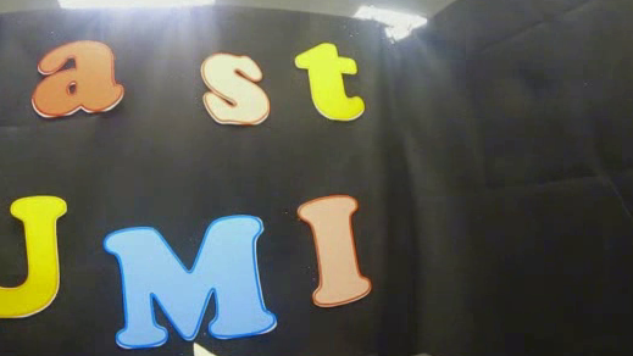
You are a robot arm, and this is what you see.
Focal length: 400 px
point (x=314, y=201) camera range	37.5 in
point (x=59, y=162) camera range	28.8 in
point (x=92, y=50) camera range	32.8 in
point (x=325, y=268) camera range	36.3 in
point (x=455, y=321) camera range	34.9 in
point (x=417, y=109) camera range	42.1 in
